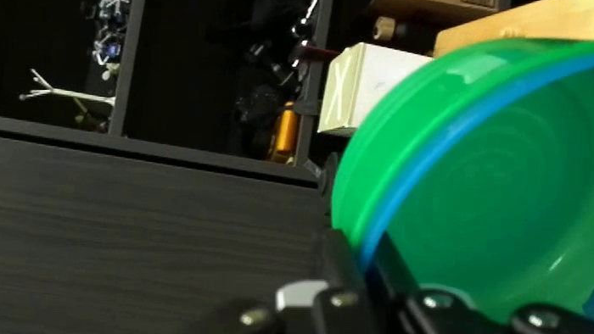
### Farther one, the point at [161, 255] or the point at [492, 199]?
Between the point at [161, 255] and the point at [492, 199], the one lying at greater depth is the point at [161, 255].

### From this vantage point, how far off is the point at [524, 146] in centimeters?
In camera coordinates, the point at [524, 146] has a depth of 21.5 centimetres.

### the camera and the point at [5, 213] more than 60 centimetres apart?
yes

